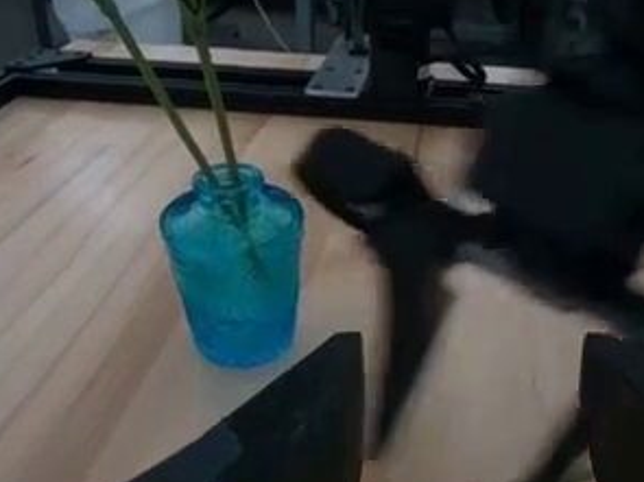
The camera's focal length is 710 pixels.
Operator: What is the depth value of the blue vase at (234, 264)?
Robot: 338 mm
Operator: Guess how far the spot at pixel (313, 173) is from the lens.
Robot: 257 mm
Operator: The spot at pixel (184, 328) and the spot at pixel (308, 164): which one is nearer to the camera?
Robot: the spot at pixel (308, 164)
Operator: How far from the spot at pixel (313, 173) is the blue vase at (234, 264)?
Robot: 95 mm
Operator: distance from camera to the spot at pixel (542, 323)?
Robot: 400 mm
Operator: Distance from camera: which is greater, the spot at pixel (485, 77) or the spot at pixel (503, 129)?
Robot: the spot at pixel (485, 77)
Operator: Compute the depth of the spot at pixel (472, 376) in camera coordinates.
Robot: 365 mm
